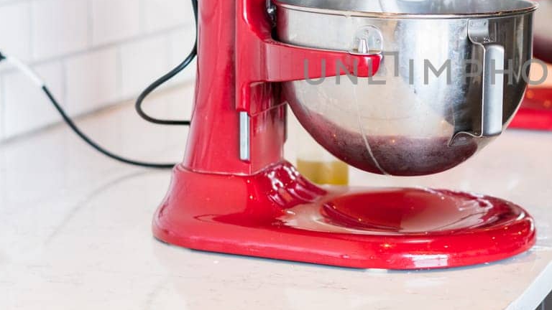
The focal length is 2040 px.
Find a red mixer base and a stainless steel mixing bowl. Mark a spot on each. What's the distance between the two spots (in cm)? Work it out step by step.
Red mixer base: at (338, 221), depth ≈ 181.4 cm
Stainless steel mixing bowl: at (412, 76), depth ≈ 174.4 cm
Gap in the image plane ≈ 14.6 cm
Depth gap = 181.4 - 174.4 = 7.0 cm
Straight-line distance = √(gap in the image plane² + depth gap²) = √(14.6² + 7.0²) = 16.2 cm
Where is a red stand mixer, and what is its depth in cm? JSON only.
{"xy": [337, 35], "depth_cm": 176.9}
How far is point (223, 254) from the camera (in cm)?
179.4
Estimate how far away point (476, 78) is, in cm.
175.6
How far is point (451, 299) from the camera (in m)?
1.678
